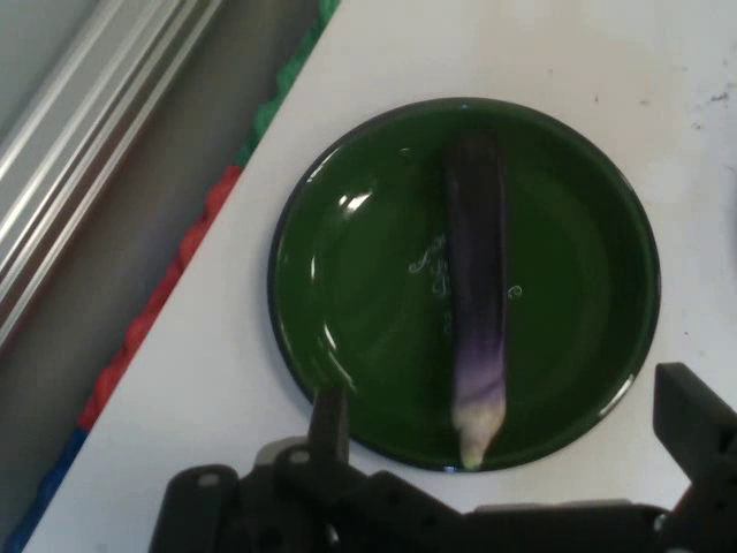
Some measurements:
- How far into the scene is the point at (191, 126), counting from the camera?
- about 601mm
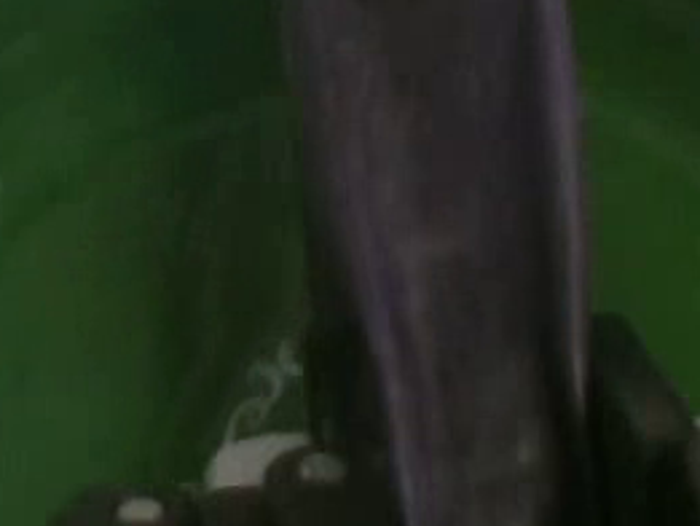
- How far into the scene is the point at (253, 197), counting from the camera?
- about 268mm
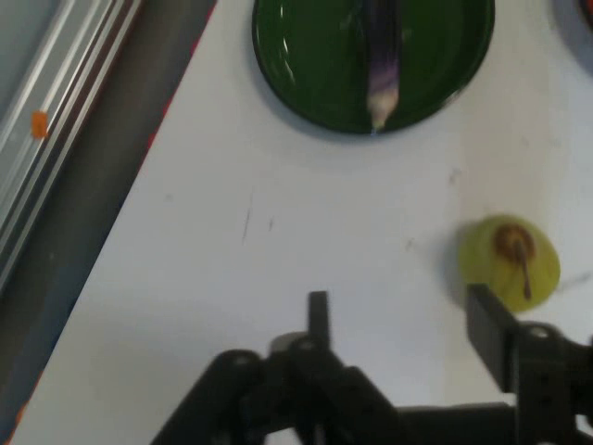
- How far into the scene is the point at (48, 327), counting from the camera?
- about 591mm
